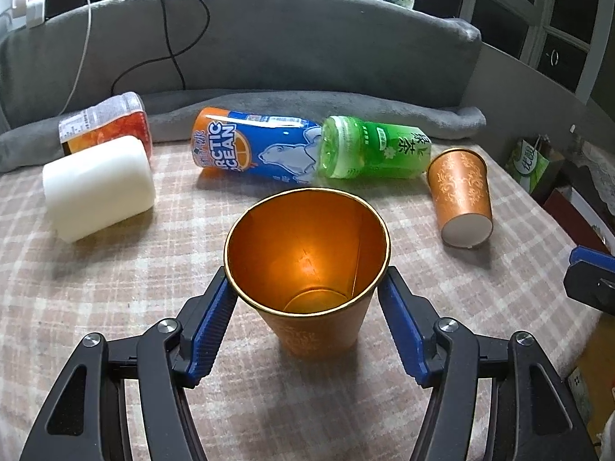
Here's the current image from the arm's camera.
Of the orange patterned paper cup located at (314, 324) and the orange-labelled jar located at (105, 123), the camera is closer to the orange patterned paper cup.
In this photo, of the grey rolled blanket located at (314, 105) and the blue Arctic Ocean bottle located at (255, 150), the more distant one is the grey rolled blanket.
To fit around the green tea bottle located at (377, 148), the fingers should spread 58 millimetres.
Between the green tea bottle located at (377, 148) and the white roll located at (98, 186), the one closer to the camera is the white roll.
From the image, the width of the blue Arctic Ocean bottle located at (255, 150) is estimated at 57 millimetres.
